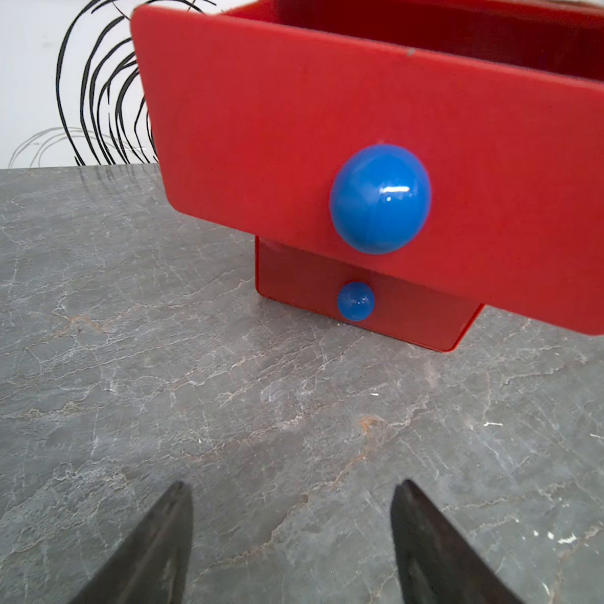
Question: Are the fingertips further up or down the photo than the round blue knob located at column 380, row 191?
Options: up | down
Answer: down

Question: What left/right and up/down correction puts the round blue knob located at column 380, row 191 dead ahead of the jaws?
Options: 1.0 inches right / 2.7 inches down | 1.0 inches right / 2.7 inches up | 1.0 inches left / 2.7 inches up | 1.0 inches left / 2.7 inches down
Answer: 1.0 inches right / 2.7 inches up

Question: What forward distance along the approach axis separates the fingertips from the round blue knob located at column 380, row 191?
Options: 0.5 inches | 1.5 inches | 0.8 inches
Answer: 1.5 inches

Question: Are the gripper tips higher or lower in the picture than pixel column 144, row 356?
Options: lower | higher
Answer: lower

